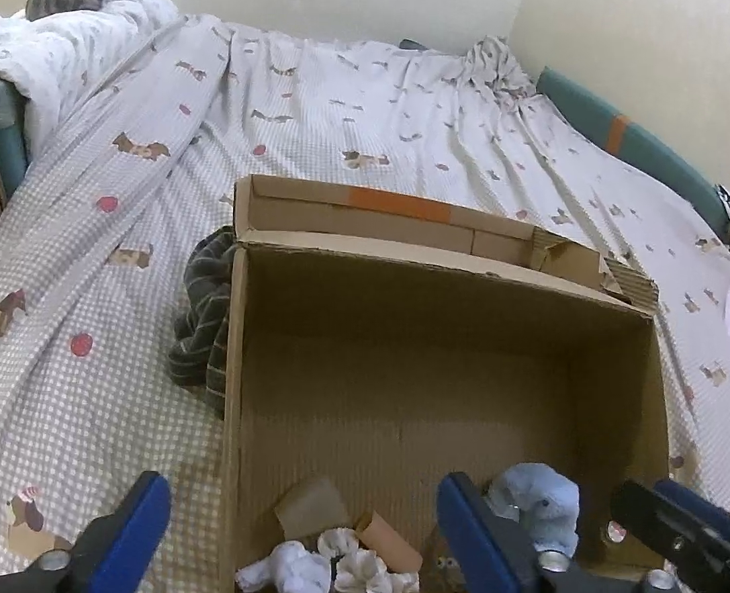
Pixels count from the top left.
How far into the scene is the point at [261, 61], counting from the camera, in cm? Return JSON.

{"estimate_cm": 84.3}

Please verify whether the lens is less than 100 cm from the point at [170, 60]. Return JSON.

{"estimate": true}

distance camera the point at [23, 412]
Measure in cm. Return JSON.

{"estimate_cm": 21.6}

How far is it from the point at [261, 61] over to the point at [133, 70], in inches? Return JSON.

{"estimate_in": 14.1}

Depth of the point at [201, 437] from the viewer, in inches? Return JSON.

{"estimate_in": 9.8}

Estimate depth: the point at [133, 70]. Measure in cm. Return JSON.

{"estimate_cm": 56.0}

